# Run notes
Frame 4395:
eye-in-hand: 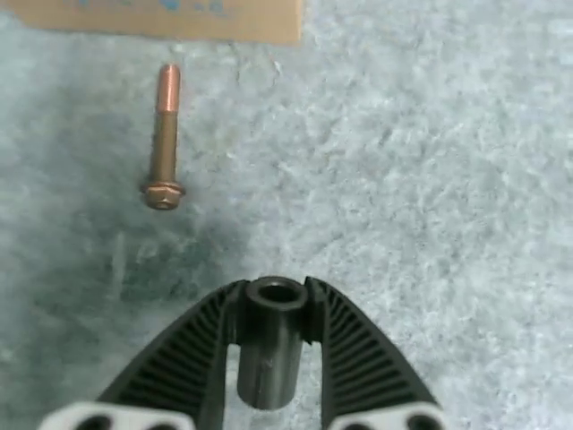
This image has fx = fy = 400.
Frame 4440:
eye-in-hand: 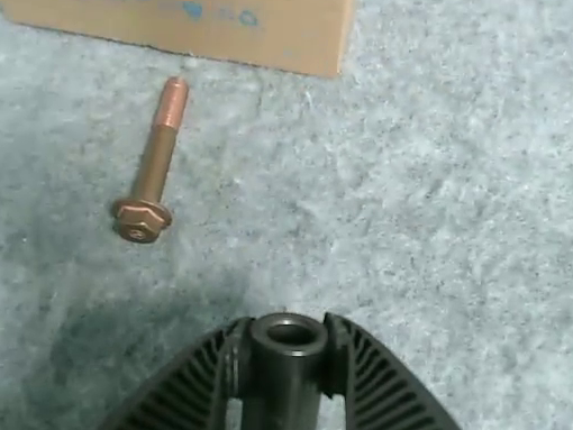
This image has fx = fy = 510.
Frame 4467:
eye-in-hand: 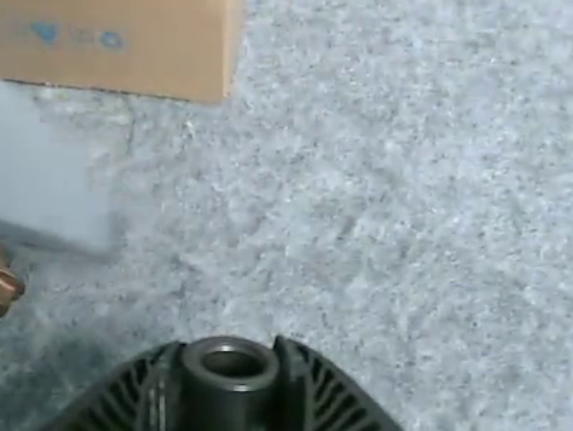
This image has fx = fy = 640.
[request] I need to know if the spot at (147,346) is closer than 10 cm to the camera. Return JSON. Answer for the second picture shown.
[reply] {"result": false}
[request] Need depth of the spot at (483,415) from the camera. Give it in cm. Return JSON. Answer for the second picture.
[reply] {"result_cm": 15.6}
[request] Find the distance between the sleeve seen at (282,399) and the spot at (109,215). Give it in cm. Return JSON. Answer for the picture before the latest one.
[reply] {"result_cm": 11.1}
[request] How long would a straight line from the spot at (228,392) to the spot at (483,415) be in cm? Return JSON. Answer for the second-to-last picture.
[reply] {"result_cm": 9.5}
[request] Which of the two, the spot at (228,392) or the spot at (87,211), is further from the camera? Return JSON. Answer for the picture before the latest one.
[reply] {"result": "spot at (87,211)"}
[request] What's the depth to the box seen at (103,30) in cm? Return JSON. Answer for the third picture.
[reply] {"result_cm": 21.0}
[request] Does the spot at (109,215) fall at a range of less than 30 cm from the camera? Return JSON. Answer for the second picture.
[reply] {"result": true}
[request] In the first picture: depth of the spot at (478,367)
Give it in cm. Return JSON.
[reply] {"result_cm": 17.5}
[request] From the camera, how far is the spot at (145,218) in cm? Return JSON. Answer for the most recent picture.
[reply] {"result_cm": 20.5}
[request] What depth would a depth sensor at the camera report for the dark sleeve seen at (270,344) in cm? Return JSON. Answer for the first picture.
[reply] {"result_cm": 11.0}
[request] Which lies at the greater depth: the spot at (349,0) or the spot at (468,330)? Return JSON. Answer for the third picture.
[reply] {"result": "spot at (349,0)"}
